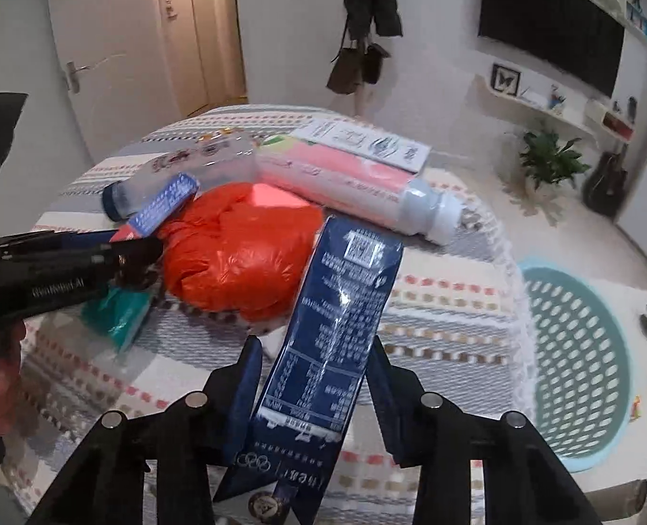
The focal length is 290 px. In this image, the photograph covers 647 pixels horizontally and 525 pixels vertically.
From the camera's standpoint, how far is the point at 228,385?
8.3 cm

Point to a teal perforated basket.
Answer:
(576, 346)

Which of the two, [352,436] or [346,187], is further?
[346,187]

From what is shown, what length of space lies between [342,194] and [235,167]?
96 mm

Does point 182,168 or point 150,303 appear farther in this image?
point 182,168

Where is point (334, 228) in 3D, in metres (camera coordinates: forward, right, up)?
(0.123, 0.005, 0.014)

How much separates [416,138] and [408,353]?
1814 mm

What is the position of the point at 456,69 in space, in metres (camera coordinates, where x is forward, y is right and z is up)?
(1.273, 0.767, 1.112)

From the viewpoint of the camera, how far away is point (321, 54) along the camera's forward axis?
53.28 inches

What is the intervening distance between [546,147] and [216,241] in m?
1.853

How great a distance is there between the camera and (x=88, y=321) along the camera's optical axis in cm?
14.9

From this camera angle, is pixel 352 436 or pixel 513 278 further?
pixel 513 278

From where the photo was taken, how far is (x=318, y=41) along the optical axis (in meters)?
1.294

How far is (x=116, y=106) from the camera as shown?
1248 millimetres

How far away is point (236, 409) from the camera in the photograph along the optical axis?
7.5cm

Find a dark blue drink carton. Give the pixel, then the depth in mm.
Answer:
(344, 289), 108 mm

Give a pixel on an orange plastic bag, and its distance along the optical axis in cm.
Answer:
(240,256), 13.4 cm

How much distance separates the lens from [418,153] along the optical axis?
0.244 m

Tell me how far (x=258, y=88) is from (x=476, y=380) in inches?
74.85

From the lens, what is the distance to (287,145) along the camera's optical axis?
21.9 centimetres
